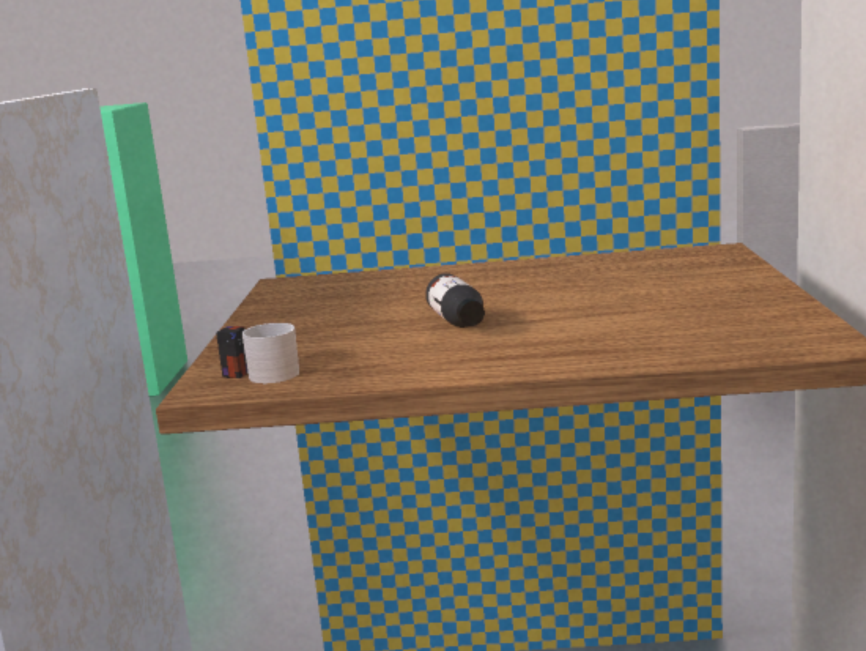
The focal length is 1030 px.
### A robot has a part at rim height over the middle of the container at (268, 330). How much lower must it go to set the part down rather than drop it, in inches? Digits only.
1.8

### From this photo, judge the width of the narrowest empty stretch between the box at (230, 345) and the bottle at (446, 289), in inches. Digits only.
9.3

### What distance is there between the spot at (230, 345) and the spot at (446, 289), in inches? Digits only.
10.7

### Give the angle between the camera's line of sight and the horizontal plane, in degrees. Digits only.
16

